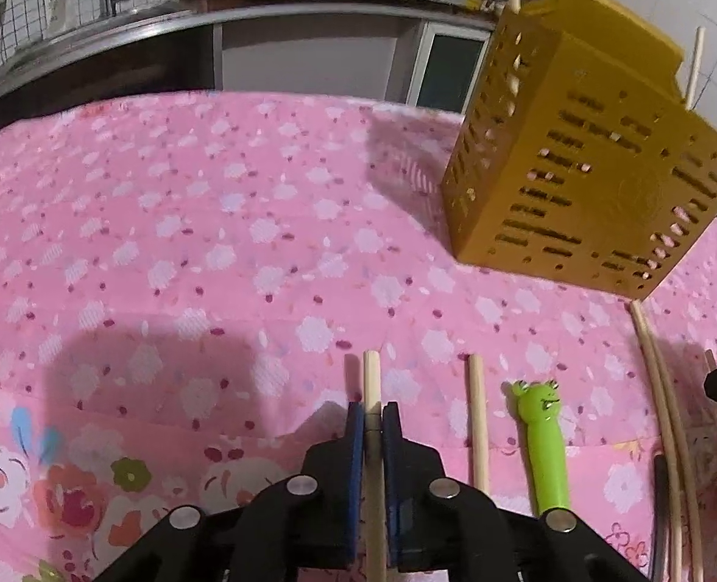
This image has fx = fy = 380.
depth to the green frog-handled utensil at pixel (x=542, y=452)	126 mm
the gold slotted utensil holder at pixel (x=591, y=177) camera depth	146 mm
point (x=450, y=352) compared to point (x=116, y=381), nearer	point (x=116, y=381)
excess range of point (x=170, y=209) relative to point (x=574, y=207)	27 mm
range to the wooden chopstick at pixel (x=372, y=378)	136 mm
